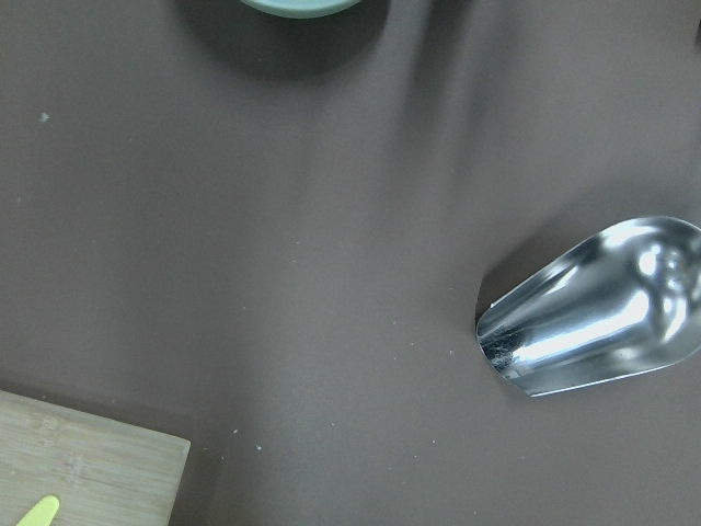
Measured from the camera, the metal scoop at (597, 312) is 324 mm away.
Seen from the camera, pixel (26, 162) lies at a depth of 309 mm.
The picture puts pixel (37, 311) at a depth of 319 mm.
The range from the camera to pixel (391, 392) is 342 mm.
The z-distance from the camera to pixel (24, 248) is 314 mm.
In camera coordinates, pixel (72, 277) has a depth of 318 mm.
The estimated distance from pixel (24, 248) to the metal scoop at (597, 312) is 363 mm.
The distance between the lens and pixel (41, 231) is 314 mm.
